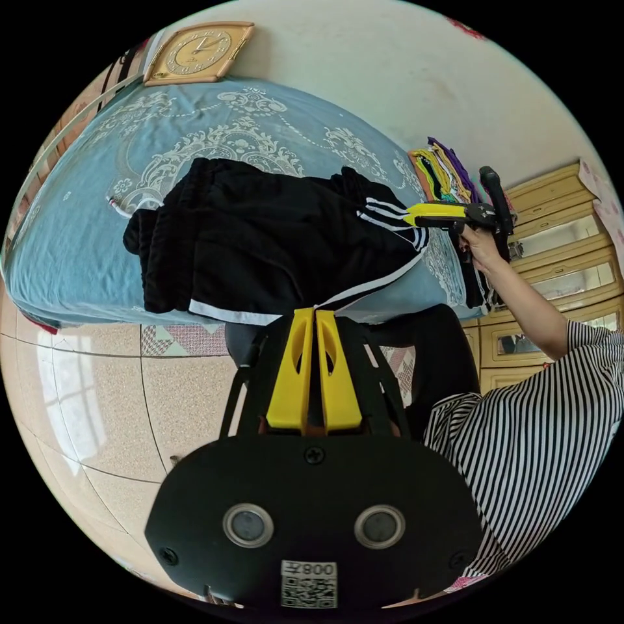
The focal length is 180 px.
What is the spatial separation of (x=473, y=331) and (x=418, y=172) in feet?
4.401

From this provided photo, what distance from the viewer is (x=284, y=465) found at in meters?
0.044

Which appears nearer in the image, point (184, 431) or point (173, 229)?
point (173, 229)

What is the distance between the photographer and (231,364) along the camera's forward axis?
71.0 centimetres

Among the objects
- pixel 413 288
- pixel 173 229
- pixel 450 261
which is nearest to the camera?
pixel 173 229

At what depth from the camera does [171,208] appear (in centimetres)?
17.8

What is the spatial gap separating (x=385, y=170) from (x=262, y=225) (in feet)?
2.041

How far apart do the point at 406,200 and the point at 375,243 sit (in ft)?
1.310

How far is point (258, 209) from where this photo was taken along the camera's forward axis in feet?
0.828

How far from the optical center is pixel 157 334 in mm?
567

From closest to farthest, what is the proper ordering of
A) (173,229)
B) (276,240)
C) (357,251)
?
(173,229) < (276,240) < (357,251)

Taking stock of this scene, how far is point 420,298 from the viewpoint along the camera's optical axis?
1.592 feet

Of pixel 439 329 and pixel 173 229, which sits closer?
pixel 173 229

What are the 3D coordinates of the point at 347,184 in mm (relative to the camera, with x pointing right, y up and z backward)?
(81, 329, -381)

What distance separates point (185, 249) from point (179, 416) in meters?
0.735

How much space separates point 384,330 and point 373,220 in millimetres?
422

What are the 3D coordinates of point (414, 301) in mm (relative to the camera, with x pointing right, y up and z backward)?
(287, 45, -481)

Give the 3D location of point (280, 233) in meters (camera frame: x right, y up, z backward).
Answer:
(-0.053, 0.130, -0.264)

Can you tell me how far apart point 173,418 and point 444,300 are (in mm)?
1158

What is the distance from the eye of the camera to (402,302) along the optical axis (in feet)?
1.497

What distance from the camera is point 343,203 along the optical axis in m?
0.338

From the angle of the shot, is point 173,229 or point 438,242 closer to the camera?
point 173,229

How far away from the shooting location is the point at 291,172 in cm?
32.4
